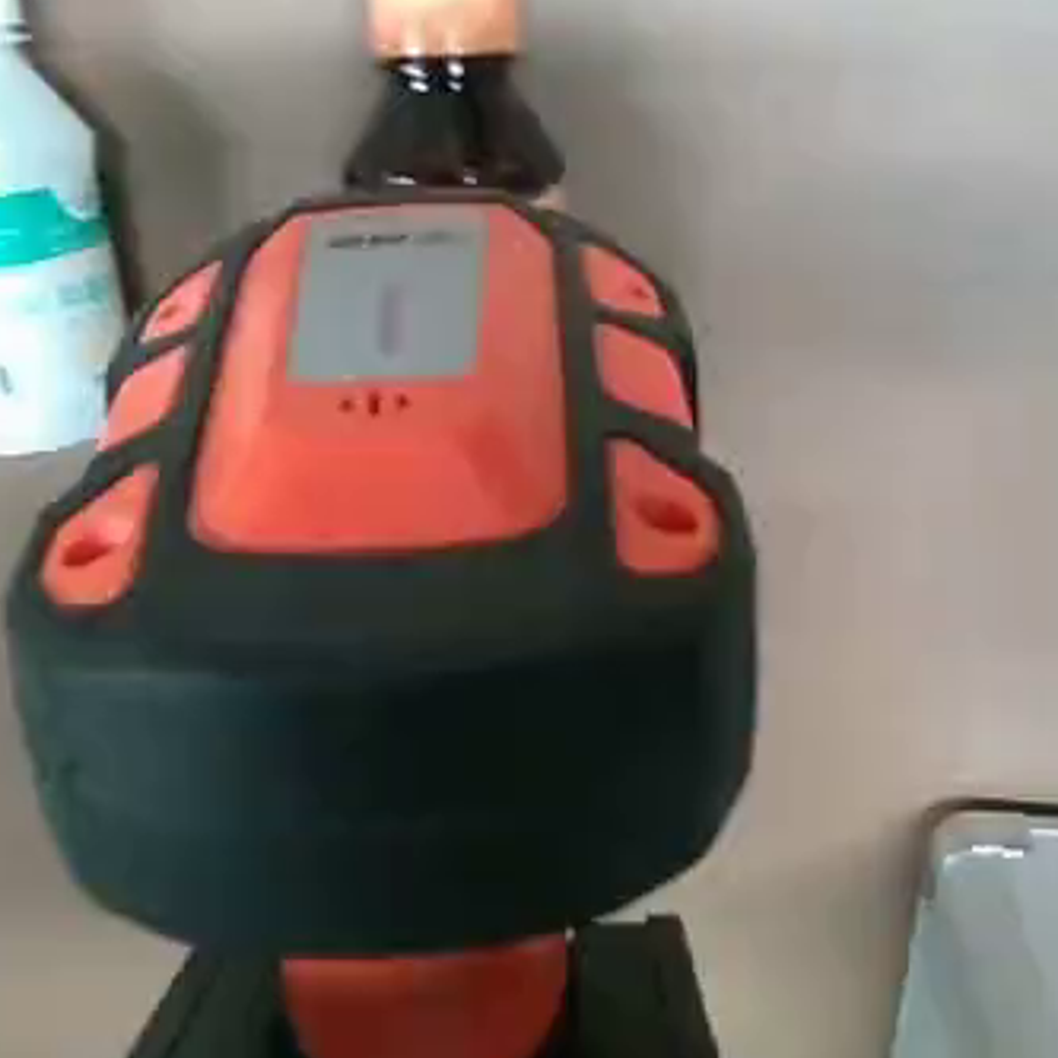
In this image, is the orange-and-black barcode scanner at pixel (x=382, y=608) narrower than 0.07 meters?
yep
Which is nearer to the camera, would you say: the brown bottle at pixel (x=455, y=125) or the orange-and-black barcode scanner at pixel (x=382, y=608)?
Checking the brown bottle at pixel (x=455, y=125) against the orange-and-black barcode scanner at pixel (x=382, y=608), the one with less depth is the orange-and-black barcode scanner.
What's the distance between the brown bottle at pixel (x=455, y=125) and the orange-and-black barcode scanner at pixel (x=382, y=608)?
The orange-and-black barcode scanner at pixel (x=382, y=608) lies at a distance from the brown bottle at pixel (x=455, y=125) of about 0.176 meters.
